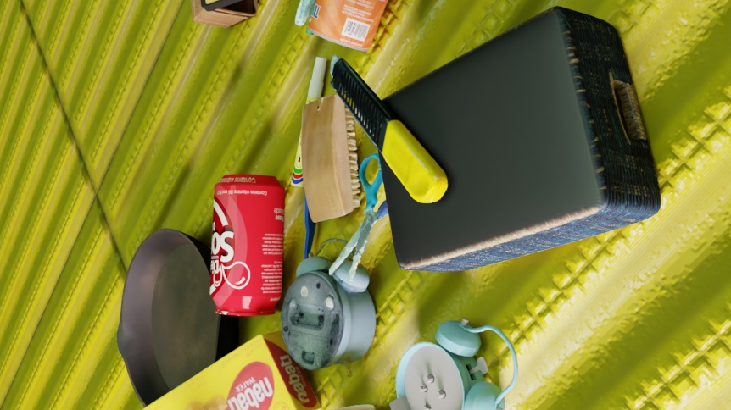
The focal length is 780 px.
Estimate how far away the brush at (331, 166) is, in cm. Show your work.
Edge pixels: (324, 96), (335, 218)
Physical size across the line of sight ~ 11.7 cm
Size in pixels = sqrt((335 - 324)**2 + (218 - 96)**2) = 122 px
Depth = focal length * physical size / size in pixels = 780 * 11.7 / 122 = 74.8 cm
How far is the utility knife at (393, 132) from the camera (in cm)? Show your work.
Edge pixels: (332, 57), (441, 199)
Physical size across the line of sight ~ 13.9 cm
Size in pixels = sqrt((441 - 332)**2 + (199 - 57)**2) = 179 px
Depth = focal length * physical size / size in pixels = 780 * 13.9 / 179 = 60.6 cm
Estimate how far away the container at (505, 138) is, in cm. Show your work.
Edge pixels: (382, 175), (638, 104)
Physical size across the line of sight ~ 19.5 cm
Size in pixels = sqrt((638 - 382)**2 + (175 - 104)**2) = 266 px
Depth = focal length * physical size / size in pixels = 780 * 19.5 / 266 = 57.2 cm
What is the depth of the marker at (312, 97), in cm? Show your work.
Edge pixels: (321, 57), (294, 187)
Physical size across the line of sight ~ 13.5 cm
Size in pixels = sqrt((321 - 294)**2 + (187 - 57)**2) = 133 px
Depth = focal length * physical size / size in pixels = 780 * 13.5 / 133 = 79.2 cm
